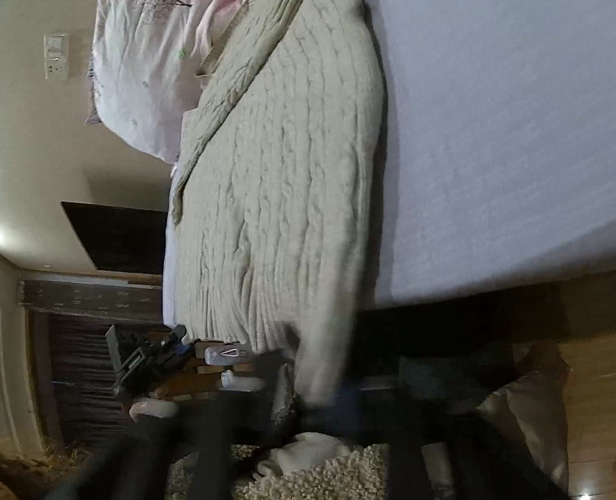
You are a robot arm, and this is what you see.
Operator: Depth difference? point (131, 283) vs. point (154, 177). [metres]
Robot: I'd say 1.86 metres.
Operator: Please determine how far apart point (131, 283) and point (101, 337) are. [metres]
Robot: ~0.81 metres
Operator: Would you say point (81, 272) is behind point (160, 111), depth-wise, from the camera's view?
Robot: Yes.
Operator: distance from camera to point (73, 271) in metres?
Robot: Estimated at 2.56 metres.
Operator: Which is at less depth: point (101, 337) or point (145, 118)?
Robot: Point (145, 118) is closer.
Operator: Please compute the straight-line distance between point (160, 111) and point (73, 271). [metres]
Robot: Roughly 3.33 metres in a straight line.
